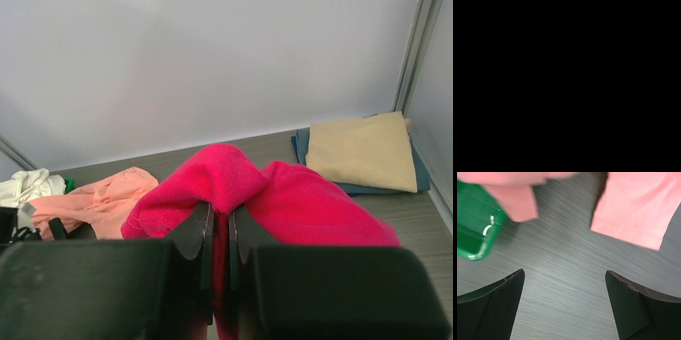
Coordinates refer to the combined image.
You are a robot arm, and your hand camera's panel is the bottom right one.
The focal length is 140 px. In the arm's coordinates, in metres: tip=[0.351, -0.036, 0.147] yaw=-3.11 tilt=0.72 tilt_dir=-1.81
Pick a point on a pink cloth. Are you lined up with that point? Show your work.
Pink cloth: pixel (635, 210)
Spot straight below the gripper: (551, 253)
Error right in the picture ≈ 0.182 m
Error up in the picture ≈ 0.087 m
Picture right, in the arm's axes = (cos(yaw), sin(yaw)) = (cos(-3.11), sin(-3.11)) = (-1.000, -0.032)
Picture up, in the arm's axes = (-sin(yaw), cos(yaw)) = (0.032, -1.000)
Move = error right × picture right + error up × picture up = 0.182 × (-1.000, -0.032) + 0.087 × (0.032, -1.000) = (-0.179, -0.093) m
Target = tip + move = (0.351, -0.036) + (-0.179, -0.093) = (0.172, -0.129) m
Length of the move = √((-0.179)² + (-0.093)²) = 0.202 m
Lined up (within 0.02 m)? 0.202 ≥ 0.02, so no
